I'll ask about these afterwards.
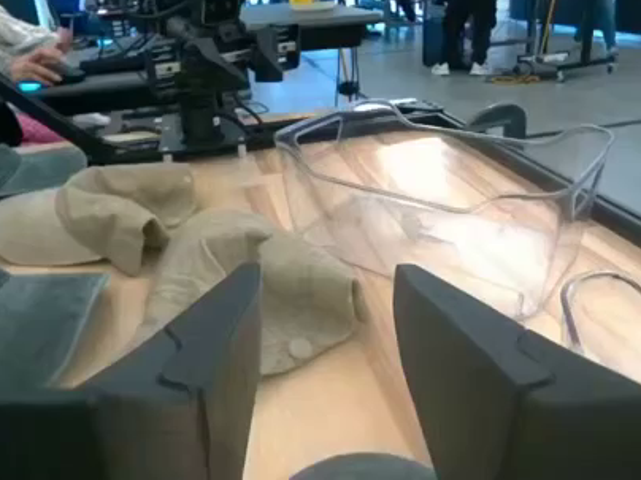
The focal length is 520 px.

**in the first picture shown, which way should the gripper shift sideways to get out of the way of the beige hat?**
right

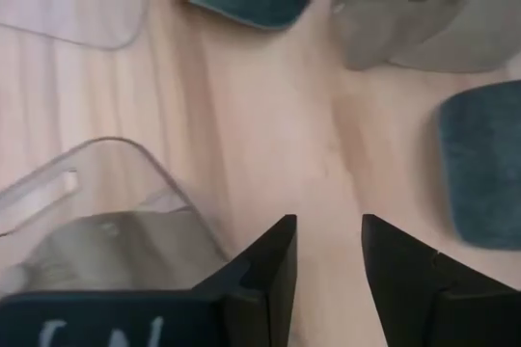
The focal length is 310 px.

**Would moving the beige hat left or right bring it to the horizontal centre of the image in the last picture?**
left

